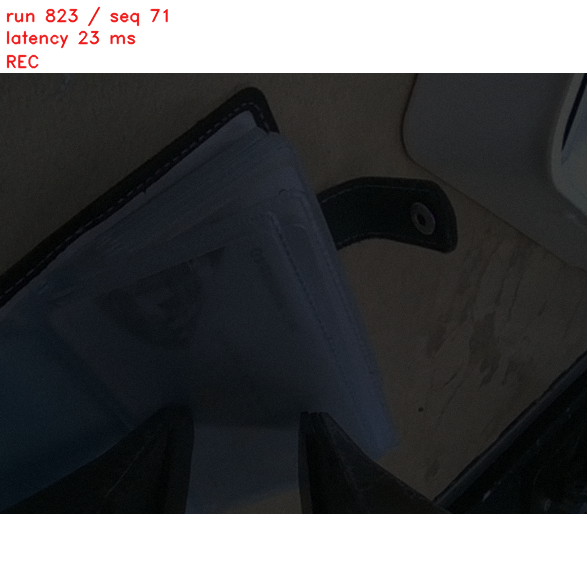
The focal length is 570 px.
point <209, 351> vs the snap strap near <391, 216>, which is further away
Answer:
The snap strap near <391, 216>
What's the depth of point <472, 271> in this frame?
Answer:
27.0 cm
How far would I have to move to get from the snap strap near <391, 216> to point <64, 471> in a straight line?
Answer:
11.4 cm
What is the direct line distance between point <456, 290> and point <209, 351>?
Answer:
16.0 cm
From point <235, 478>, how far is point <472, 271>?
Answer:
16.0 cm
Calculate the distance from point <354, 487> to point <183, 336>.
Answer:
6.0 cm
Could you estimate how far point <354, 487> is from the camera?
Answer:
8.9 cm
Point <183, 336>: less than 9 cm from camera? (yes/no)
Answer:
No
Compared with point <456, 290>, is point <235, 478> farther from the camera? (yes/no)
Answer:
No
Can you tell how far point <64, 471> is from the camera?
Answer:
13.6 cm
